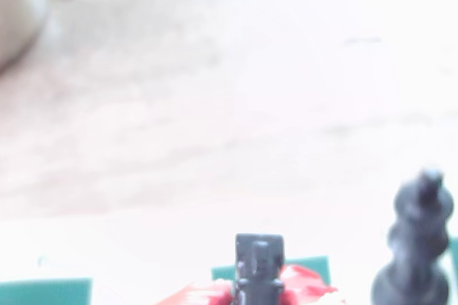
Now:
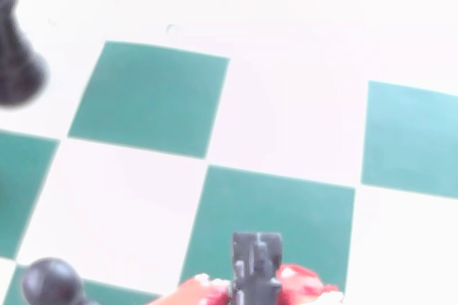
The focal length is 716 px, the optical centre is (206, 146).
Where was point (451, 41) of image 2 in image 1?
[287, 201]
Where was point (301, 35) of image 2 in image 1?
[150, 237]
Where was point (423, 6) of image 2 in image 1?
[260, 170]
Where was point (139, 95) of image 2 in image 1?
out of view
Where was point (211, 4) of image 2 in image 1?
[71, 225]
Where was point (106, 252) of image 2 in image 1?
out of view
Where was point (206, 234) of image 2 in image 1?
out of view
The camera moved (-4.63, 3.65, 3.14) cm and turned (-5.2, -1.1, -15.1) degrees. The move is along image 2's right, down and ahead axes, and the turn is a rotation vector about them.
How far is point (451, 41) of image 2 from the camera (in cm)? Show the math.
In image 1: (287, 201)
Lens distortion: too large to triangulate
Depth by eye: about 20.5 cm
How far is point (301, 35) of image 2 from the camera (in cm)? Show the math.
In image 1: (150, 237)
Lens distortion: small
Corrected for the turn = (150, 237) rotated by (5.2, 1.1, 15.1) degrees = (151, 156)
Parallax in x = 151 - 301 = -150 px
Pixels from centre = 151 - 206 = -55 px
Depth = (focal length * move right - pixels from centre * move ahead) / parallax = (716 * (-4.63) - (-55) * 3.14) / (-150) = (-3315.08 - (-172.7)) / (-150) = -3142.38 / (-150) = 20.9 cm
